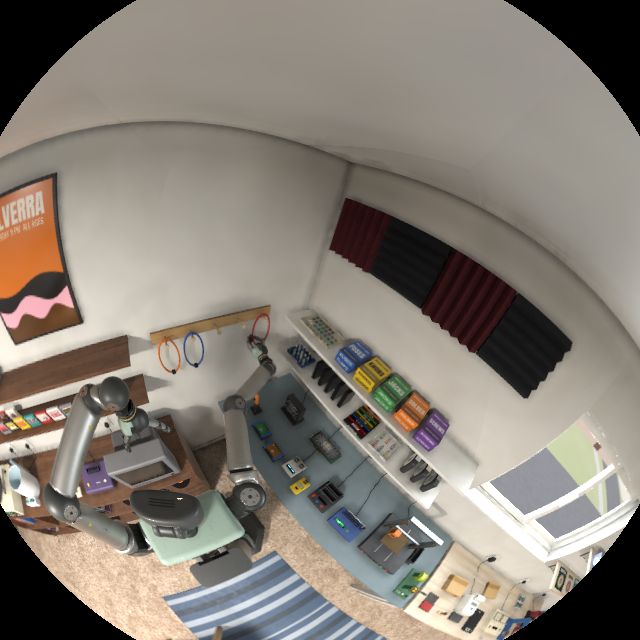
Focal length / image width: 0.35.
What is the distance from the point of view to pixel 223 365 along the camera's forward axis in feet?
4.24

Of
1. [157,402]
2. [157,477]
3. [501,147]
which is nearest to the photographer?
[501,147]

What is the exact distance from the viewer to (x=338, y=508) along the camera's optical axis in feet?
3.36

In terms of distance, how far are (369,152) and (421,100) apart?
1.710 ft

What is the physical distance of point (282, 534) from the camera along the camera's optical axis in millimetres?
1269

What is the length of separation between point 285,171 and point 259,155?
0.479 ft

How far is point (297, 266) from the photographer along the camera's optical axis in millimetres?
1208

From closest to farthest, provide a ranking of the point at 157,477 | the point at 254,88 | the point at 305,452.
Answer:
the point at 254,88 < the point at 157,477 < the point at 305,452

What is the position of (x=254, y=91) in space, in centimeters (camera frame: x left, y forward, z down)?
(11.1, 22.1, -38.7)

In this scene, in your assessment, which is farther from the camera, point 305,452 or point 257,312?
point 305,452

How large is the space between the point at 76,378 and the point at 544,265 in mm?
1773

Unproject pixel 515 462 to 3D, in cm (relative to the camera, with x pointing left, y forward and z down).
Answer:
(-92.2, 59.9, 67.2)

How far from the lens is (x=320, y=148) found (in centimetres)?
77.3

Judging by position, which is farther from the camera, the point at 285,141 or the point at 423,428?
the point at 423,428

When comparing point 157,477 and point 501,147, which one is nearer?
point 501,147

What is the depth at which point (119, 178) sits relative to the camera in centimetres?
39.7

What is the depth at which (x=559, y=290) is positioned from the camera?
442mm

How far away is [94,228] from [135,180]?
0.708 feet

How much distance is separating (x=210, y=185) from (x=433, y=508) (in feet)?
7.04

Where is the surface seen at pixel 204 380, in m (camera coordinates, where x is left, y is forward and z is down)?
(0.736, 1.251, 0.385)

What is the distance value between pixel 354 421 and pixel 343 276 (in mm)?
814

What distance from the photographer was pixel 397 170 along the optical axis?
722mm

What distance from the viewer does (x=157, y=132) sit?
386 millimetres
